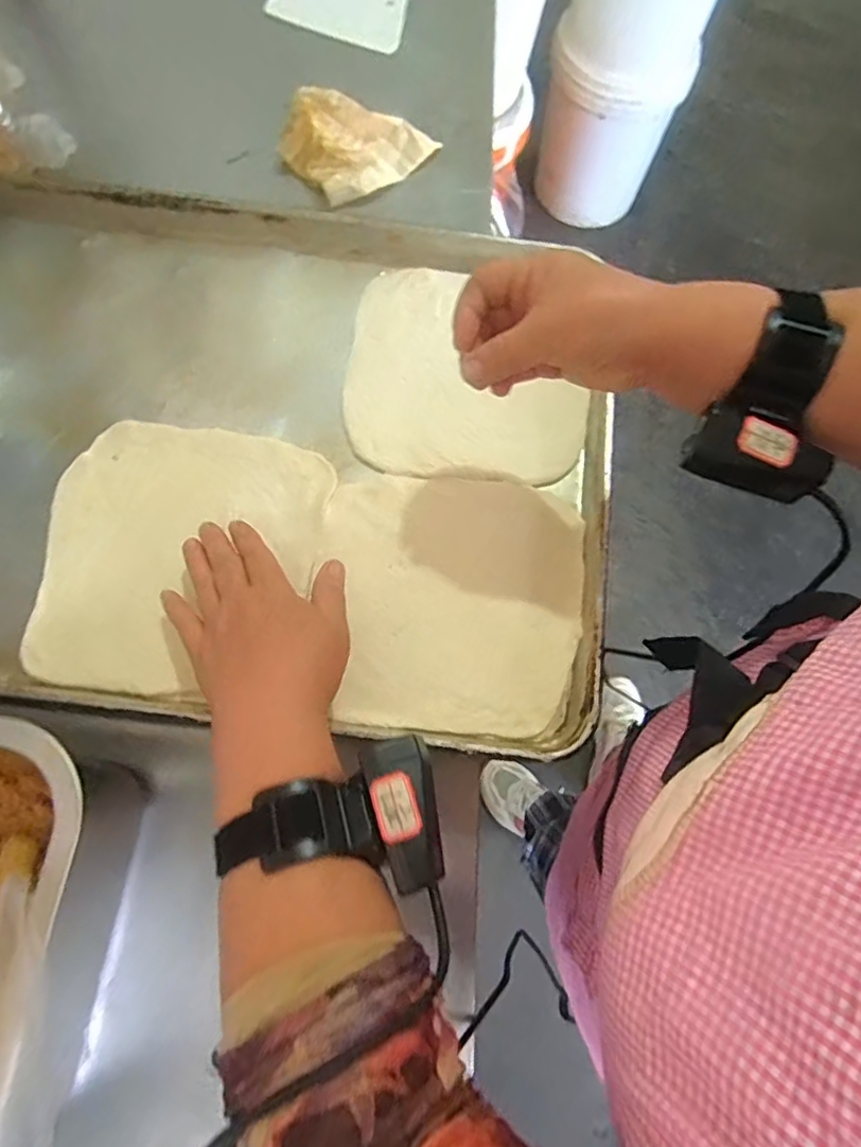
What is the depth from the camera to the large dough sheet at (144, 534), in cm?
44.3
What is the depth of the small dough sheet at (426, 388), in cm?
49.2
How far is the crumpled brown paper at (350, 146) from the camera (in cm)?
61.3
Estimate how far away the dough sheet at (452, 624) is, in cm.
44.2
